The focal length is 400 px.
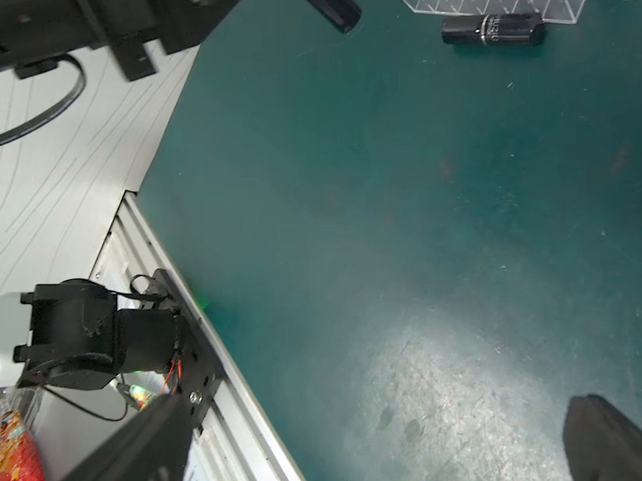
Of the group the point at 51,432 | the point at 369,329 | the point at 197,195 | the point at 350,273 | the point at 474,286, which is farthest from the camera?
the point at 51,432

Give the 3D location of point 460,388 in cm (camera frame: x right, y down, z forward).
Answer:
(9.3, 8.9, 26.6)

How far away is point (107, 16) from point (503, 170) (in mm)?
239

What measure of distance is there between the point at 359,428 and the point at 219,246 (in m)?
0.258

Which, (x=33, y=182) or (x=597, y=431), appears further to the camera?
(x=33, y=182)

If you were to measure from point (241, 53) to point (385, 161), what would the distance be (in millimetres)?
311

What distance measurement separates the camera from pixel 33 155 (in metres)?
0.607

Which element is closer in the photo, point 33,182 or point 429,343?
point 429,343

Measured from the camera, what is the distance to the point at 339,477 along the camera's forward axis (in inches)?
12.68

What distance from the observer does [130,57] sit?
184mm

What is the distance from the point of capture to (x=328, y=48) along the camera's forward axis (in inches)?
16.35

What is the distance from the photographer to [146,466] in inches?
3.19

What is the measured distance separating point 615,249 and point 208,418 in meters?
0.395

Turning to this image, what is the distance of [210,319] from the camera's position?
0.474 metres

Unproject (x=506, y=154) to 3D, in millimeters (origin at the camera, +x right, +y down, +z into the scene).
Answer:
(131, -56, 265)

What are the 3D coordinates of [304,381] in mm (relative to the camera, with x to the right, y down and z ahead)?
(-11, 109, 361)

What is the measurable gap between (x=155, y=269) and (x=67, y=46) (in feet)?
1.399

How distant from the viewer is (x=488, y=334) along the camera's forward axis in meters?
0.258

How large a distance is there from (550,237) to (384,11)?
25.7cm

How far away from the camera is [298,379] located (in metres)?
0.367

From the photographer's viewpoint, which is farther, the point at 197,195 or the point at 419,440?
the point at 197,195

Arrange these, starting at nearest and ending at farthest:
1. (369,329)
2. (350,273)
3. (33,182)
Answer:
(369,329) < (350,273) < (33,182)

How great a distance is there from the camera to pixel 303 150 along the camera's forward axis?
0.415 m
